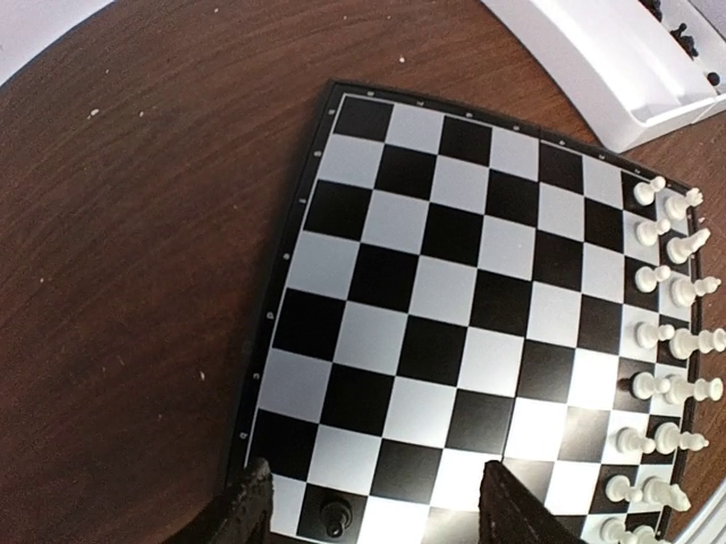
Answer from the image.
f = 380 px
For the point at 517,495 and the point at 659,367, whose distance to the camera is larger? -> point at 659,367
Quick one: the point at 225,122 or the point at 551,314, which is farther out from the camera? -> point at 225,122
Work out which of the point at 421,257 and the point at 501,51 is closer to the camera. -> point at 421,257
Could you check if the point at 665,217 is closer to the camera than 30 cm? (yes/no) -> yes
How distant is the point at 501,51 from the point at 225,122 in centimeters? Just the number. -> 21.9
